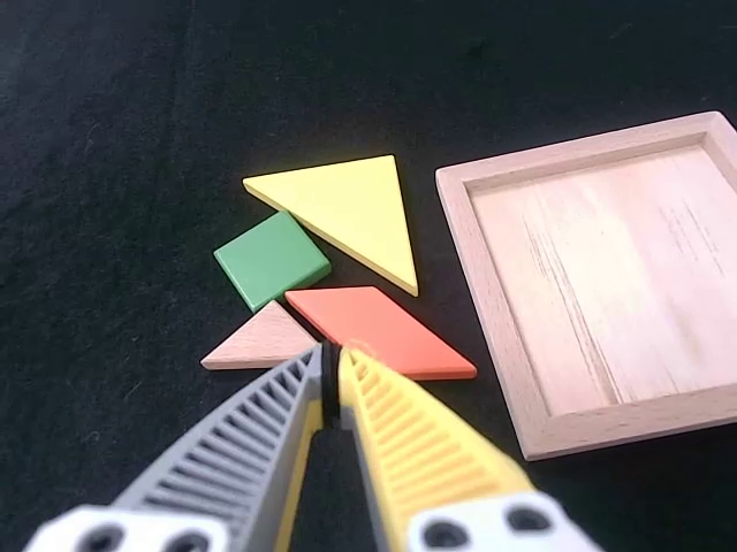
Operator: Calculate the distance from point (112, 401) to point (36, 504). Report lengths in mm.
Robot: About 38 millimetres
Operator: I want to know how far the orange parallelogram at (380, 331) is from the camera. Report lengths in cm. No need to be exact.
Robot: About 18 centimetres
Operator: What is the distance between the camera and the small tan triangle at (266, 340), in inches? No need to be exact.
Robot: About 7 inches
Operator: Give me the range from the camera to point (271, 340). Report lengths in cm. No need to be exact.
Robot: About 19 centimetres
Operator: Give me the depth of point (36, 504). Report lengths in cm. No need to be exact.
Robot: About 17 centimetres
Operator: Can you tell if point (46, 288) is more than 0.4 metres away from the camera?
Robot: No
